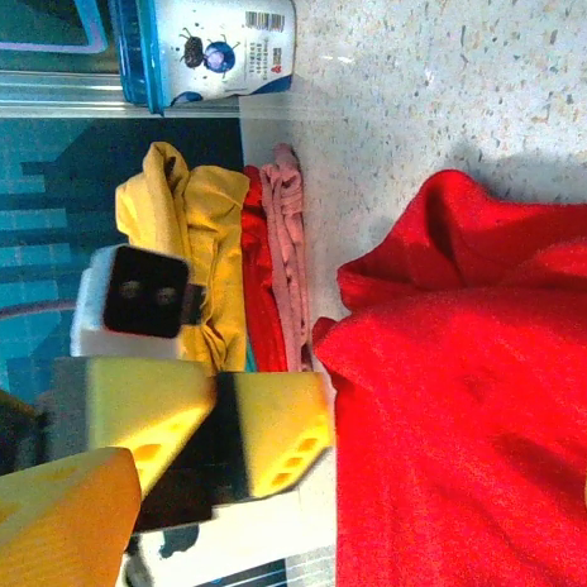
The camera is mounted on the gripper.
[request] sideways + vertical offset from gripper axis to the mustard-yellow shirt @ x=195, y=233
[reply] Left 11.1 cm, down 4.3 cm.
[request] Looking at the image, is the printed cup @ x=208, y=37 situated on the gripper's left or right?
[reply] Left.
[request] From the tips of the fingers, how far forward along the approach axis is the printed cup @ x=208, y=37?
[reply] Approximately 28.1 cm.
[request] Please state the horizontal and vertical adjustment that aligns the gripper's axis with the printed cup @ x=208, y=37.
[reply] Left 9.6 cm, up 7.7 cm.
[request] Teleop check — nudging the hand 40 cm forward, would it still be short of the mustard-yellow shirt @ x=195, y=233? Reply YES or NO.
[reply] NO.
